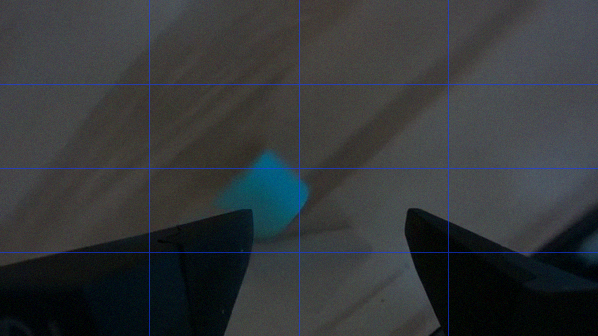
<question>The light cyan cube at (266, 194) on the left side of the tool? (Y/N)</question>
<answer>Y</answer>
